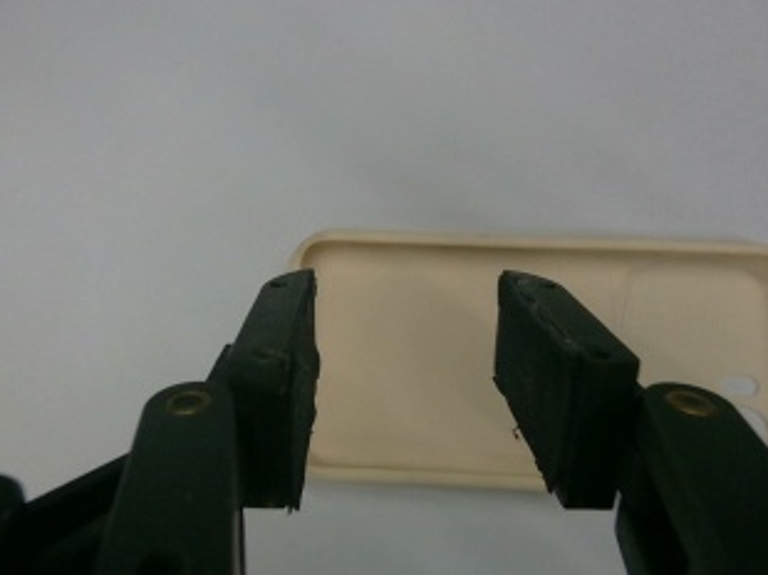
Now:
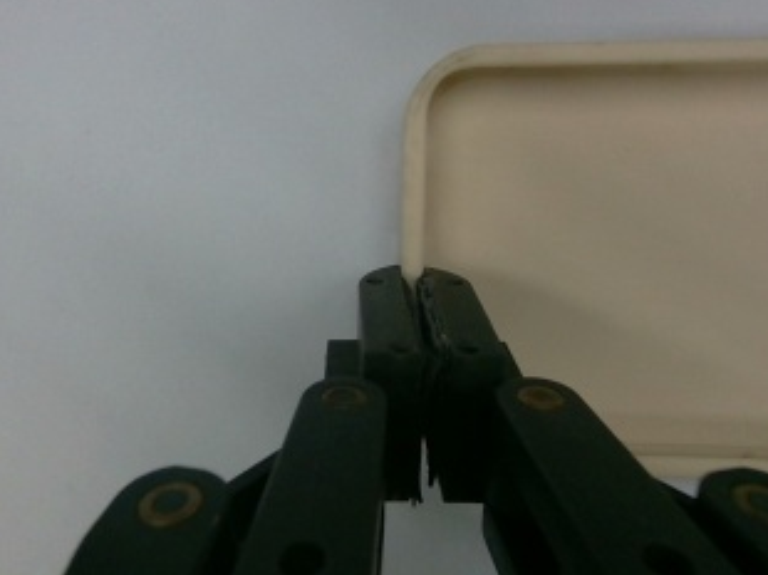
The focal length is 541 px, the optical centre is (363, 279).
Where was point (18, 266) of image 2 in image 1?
[49, 343]
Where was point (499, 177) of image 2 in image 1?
[343, 307]
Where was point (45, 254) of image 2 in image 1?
[68, 336]
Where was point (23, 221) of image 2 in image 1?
[59, 316]
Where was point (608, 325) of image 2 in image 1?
[403, 399]
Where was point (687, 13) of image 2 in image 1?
[447, 227]
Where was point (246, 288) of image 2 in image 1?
[188, 364]
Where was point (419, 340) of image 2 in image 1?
on the gripper
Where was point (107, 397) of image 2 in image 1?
[88, 431]
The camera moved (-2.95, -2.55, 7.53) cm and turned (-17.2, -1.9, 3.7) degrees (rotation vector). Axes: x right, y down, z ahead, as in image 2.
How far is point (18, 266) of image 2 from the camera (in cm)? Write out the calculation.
Match in image 1: (49, 343)
Lens distortion: small
With the camera's turn undone = (49, 343) rotated by (17.2, 1.9, -3.7) degrees = (71, 199)
Parallax in y = 199 - 266 = -67 px
Pixels from centre = 199 - 279 = -80 px
Depth = (focal length · move down - pixels from centre · move ahead) / parallax = (541 · (-2.55) - (-80) · 7.53) / (-67) = (-1379.55 - (-602.4)) / (-67) = -777.15 / (-67) = 11.6 cm
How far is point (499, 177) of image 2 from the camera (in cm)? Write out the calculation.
Match in image 1: (343, 307)
Lens distortion: small
With the camera's turn undone = (343, 307) rotated by (17.2, 1.9, -3.7) degrees = (357, 143)
Parallax in x = 357 - 499 = -142 px
Pixels from centre = 357 - 363 = -6 px
Depth = (focal length · move right - pixels from centre · move ahead) / parallax = (541 · (-2.95) - (-6) · 7.53) / (-142) = (-1595.95 - (-45.18)) / (-142) = -1550.77 / (-142) = 10.9 cm
